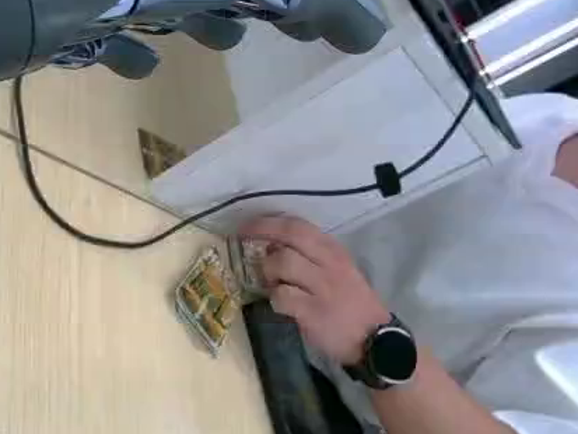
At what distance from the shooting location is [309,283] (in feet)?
1.631

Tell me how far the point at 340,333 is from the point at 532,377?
0.620ft

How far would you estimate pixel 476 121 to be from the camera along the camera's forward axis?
1.488 feet

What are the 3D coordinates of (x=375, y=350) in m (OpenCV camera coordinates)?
(0.065, 0.103, 0.487)

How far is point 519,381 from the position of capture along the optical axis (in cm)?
56.8

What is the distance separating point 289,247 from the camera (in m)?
0.508

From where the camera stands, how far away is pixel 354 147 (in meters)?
0.463

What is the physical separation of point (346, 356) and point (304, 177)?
14.6 cm

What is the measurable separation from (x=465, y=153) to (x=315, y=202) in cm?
12.3

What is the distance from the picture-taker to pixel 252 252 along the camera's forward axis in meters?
0.542

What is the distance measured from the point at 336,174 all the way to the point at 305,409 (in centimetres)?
19.9

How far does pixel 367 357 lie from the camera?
1.609ft

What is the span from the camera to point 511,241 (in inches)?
24.88

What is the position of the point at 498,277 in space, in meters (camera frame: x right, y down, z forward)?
(0.203, 0.059, 0.628)

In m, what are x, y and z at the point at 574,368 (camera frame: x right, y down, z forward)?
(0.243, 0.130, 0.559)

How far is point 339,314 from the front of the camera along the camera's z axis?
49.5cm
